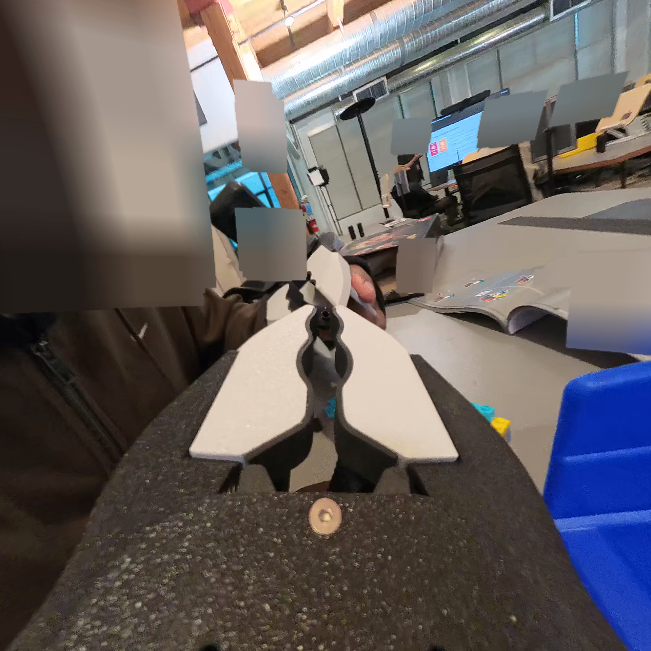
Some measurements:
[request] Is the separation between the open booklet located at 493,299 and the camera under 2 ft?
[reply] Yes.
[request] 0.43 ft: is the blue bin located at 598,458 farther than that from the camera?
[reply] No.
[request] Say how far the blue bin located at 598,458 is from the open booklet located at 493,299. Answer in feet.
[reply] 0.8 ft.
